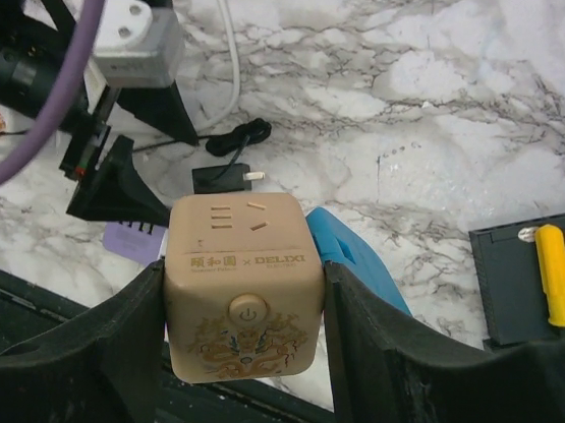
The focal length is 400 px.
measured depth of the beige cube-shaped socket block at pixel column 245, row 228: 149 mm
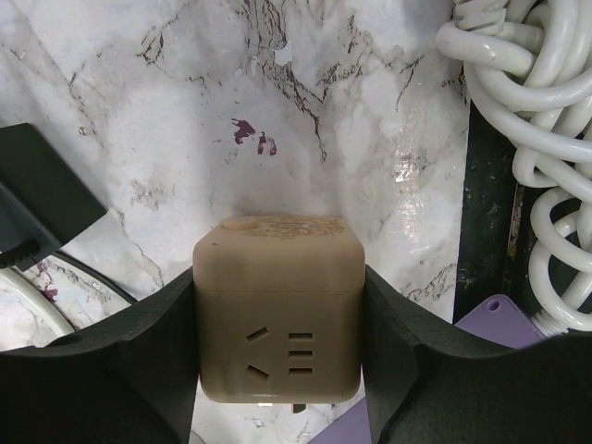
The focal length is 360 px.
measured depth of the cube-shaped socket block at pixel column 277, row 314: 113 mm
